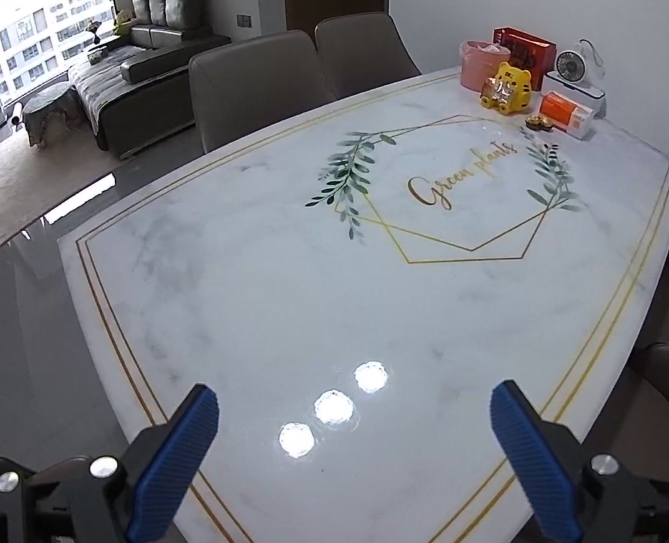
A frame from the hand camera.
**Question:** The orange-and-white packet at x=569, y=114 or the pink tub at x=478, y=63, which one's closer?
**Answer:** The orange-and-white packet

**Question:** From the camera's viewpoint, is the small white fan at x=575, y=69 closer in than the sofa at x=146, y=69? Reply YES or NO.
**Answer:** YES

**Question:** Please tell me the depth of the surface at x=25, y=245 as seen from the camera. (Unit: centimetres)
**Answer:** 173.7 cm

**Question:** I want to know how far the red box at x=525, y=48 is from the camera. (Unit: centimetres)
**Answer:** 91.3 cm

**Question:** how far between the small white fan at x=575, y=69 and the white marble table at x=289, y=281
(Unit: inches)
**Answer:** 40.7 in

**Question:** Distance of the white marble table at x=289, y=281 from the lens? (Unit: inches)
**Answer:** 19.6 in

